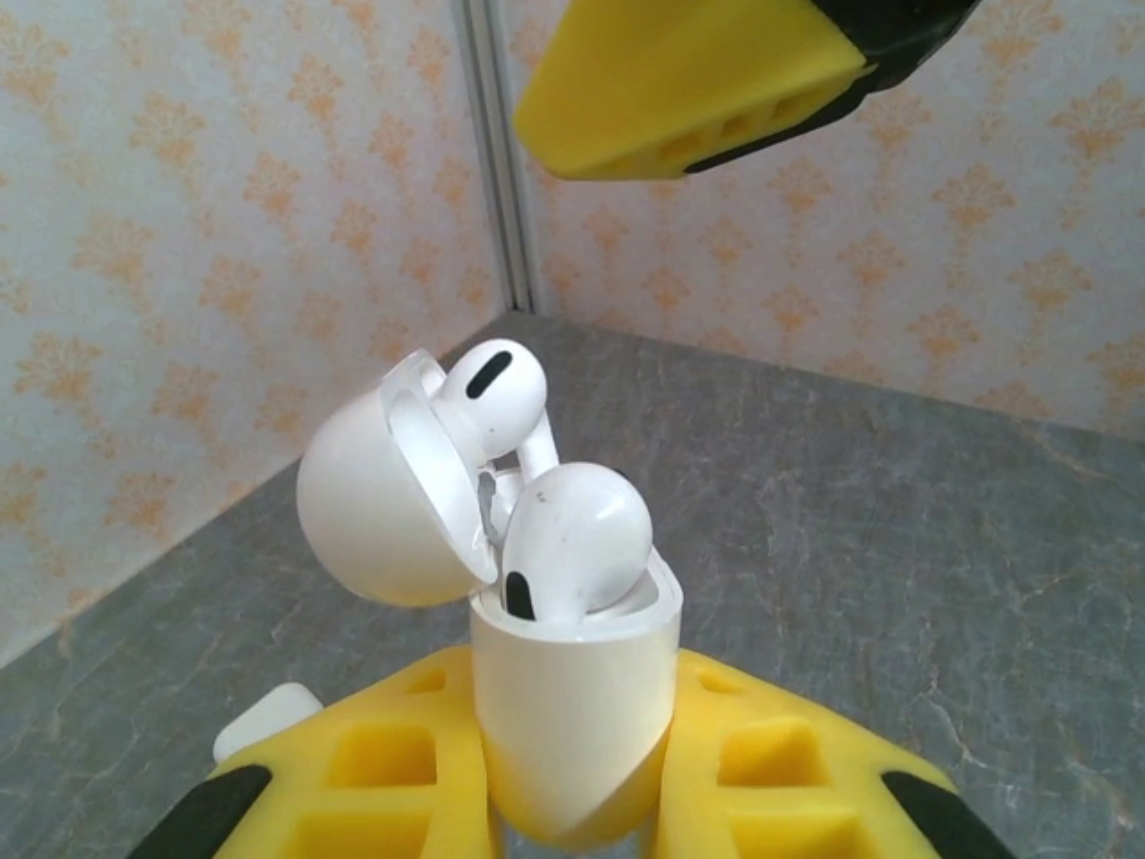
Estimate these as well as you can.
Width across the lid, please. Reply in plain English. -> About 1.7 centimeters.
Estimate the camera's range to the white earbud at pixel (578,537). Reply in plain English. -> Close to 6.7 centimeters.
